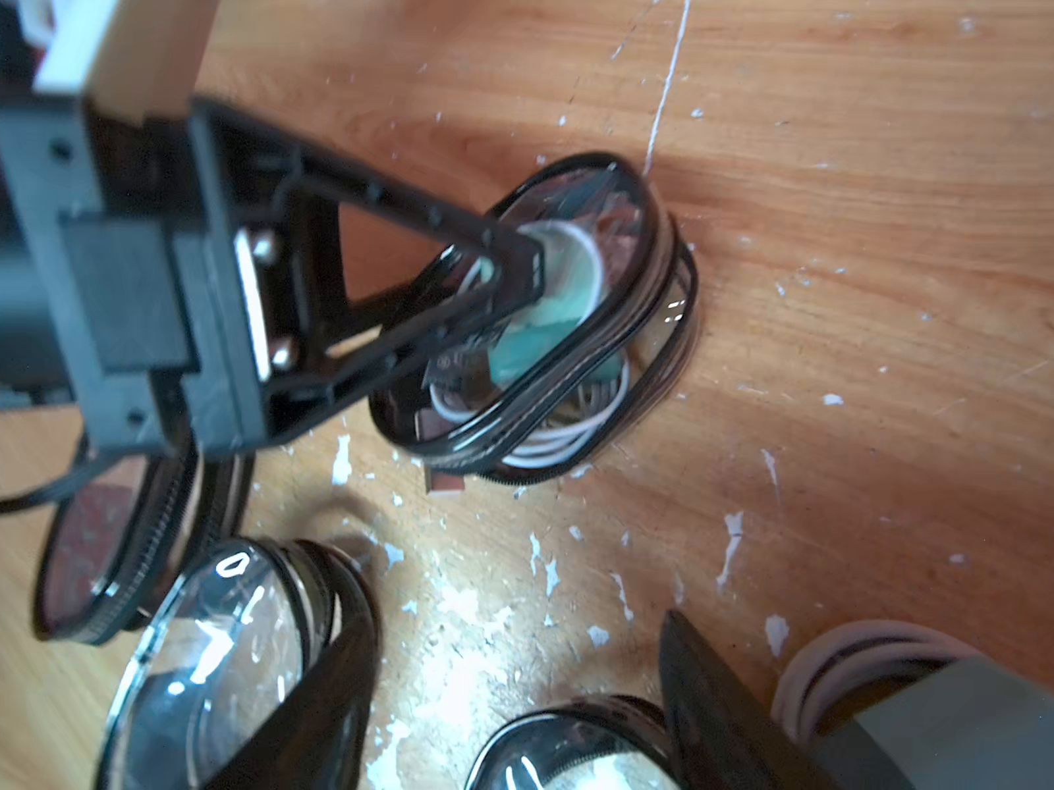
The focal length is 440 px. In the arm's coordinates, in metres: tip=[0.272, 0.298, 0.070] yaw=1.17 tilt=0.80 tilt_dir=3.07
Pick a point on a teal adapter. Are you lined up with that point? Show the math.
Teal adapter: pixel (537, 327)
Going straight down, the gripper lands at: (576, 597)
Gap right in the image ≈ -0.001 m
Gap up in the image ≈ 0.074 m
Image right, in the arm's axes = (cos(yaw), sin(yaw)) = (cos(1.17), sin(1.17)) = (0.390, 0.921)
Image up, in the arm's axes = (-sin(yaw), cos(yaw)) = (-0.921, 0.390)
Move = gap right × image right + gap up × image up = -0.001 × (0.390, 0.921) + 0.074 × (-0.921, 0.390) = (-0.069, 0.028) m
Goal = tip + move = (0.272, 0.298) + (-0.069, 0.028) = (0.203, 0.326) m
Distance to move = √((-0.069)² + 0.028²) = 0.074 m
Lined up (within 0.02 m)? 0.074 ≥ 0.02, so no
